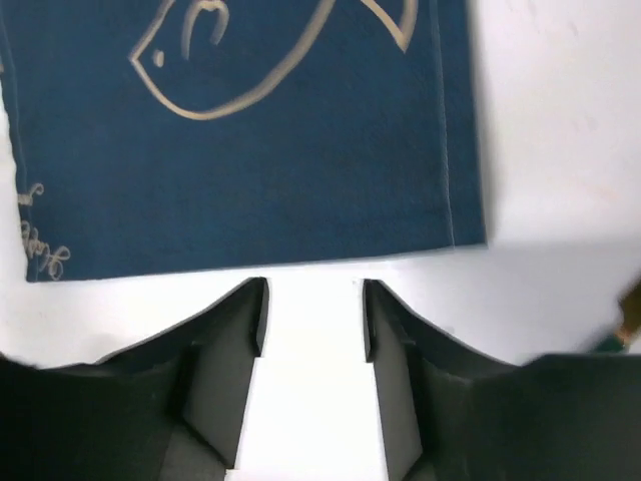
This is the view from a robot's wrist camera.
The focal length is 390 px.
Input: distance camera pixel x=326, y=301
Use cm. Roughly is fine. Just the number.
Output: 26
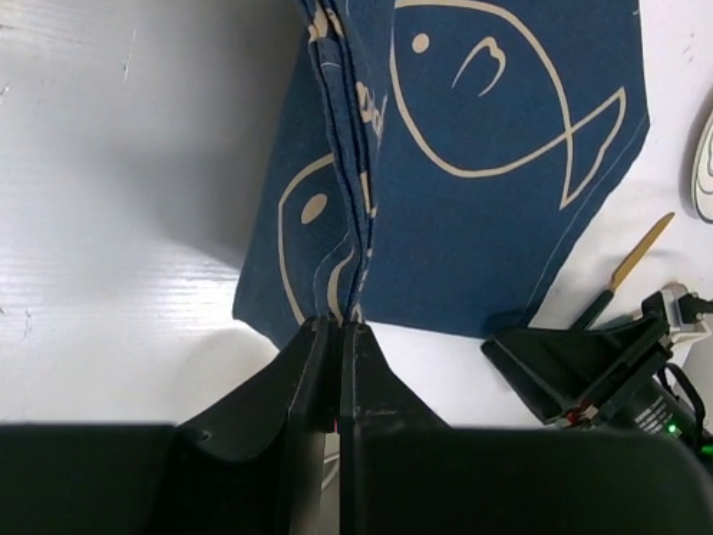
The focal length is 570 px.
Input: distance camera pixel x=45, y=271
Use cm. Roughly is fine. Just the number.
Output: 26
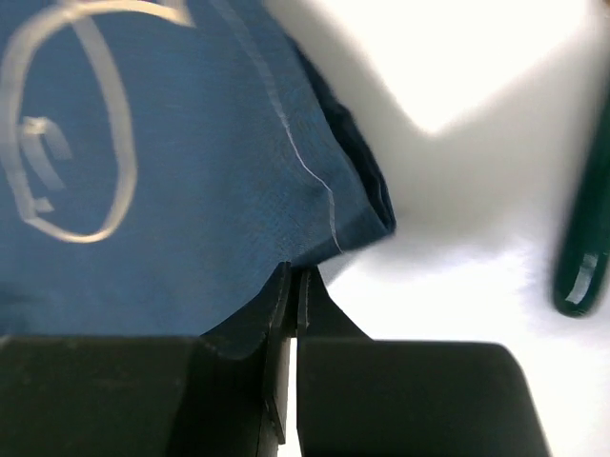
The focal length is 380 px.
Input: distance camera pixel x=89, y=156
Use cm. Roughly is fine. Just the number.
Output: 21
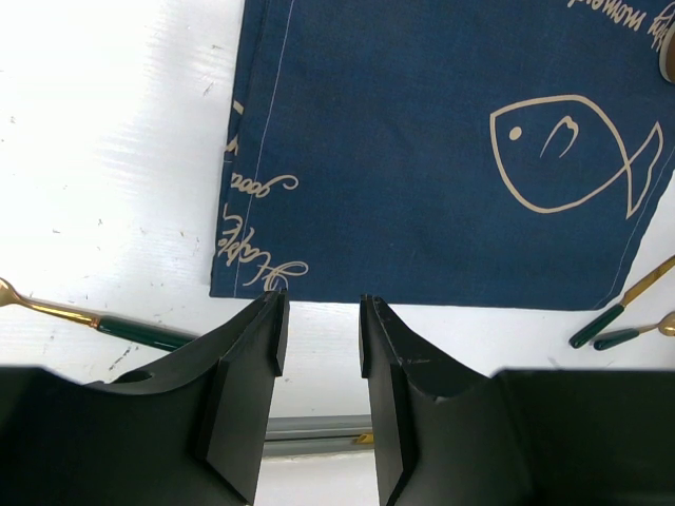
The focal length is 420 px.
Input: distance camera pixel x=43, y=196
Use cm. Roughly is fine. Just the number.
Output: 25
